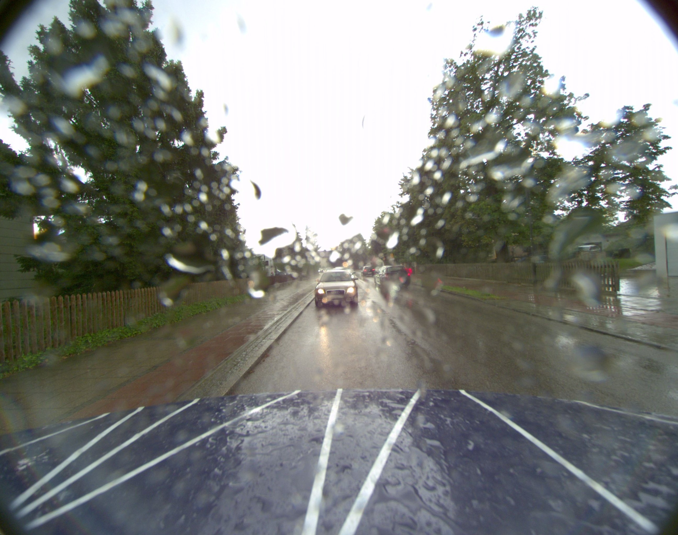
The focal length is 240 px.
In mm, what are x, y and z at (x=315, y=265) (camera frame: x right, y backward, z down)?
(-4362, -41533, -763)

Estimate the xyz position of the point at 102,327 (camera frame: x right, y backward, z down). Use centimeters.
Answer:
(-534, -534, 128)

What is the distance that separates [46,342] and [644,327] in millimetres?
12042

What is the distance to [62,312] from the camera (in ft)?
14.2

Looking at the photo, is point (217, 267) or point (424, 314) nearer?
point (424, 314)

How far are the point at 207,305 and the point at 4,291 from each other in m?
5.51

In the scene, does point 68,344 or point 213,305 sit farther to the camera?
point 213,305

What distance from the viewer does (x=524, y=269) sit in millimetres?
11238

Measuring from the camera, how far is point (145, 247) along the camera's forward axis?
673cm

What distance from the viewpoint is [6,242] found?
7335mm

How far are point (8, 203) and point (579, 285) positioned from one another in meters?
17.2

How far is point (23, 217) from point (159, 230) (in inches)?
110

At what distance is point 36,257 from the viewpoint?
770cm

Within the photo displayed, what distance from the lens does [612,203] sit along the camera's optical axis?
45.2 feet

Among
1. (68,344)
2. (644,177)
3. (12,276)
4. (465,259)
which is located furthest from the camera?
(465,259)

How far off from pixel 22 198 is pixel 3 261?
3.80 metres

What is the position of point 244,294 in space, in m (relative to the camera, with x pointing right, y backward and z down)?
(-5.00, -12.42, 1.24)

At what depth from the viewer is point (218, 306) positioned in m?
9.35

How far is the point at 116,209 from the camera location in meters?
5.82

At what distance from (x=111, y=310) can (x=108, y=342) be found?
27.1 inches

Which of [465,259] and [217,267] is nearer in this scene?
[217,267]

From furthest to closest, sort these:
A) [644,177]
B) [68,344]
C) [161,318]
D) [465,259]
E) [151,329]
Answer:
[465,259] > [644,177] > [161,318] > [151,329] > [68,344]

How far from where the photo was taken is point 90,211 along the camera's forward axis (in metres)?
6.06
